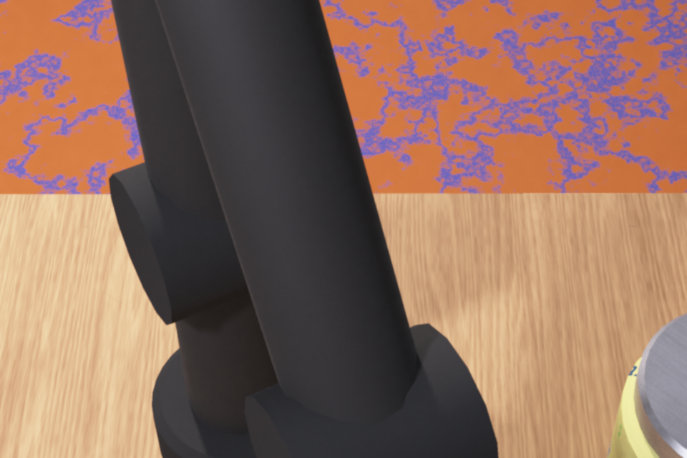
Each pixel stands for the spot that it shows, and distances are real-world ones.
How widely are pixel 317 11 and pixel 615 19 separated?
1.808 m

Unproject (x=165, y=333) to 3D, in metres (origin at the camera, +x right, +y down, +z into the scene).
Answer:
(-0.082, 0.048, 0.638)

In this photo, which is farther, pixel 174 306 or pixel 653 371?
pixel 653 371

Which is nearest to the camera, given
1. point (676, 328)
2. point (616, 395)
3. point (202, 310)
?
point (202, 310)

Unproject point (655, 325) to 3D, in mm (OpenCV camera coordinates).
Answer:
(143, 44, 637)

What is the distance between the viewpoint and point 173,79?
0.424 m

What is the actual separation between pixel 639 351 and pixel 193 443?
0.685 ft

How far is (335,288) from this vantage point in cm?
39.7

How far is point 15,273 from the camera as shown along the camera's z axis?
0.662 metres

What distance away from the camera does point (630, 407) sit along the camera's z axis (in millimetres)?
512

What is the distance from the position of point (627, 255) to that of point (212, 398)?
230mm

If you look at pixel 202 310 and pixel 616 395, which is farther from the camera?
pixel 616 395

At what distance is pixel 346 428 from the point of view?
0.413 m

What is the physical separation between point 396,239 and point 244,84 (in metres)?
0.308

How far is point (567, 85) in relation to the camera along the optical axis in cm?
202.7

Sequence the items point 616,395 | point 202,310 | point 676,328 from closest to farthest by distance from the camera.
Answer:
point 202,310 → point 676,328 → point 616,395

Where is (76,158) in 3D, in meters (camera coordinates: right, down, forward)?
(-0.374, -0.099, 1.943)

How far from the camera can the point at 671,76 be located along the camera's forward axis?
6.681 ft

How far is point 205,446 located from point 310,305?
17.7cm

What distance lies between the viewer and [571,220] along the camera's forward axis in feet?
2.232

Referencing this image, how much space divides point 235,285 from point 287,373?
0.228 ft

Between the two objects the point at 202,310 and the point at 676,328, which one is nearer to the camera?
the point at 202,310

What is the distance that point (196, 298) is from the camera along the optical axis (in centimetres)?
47.1
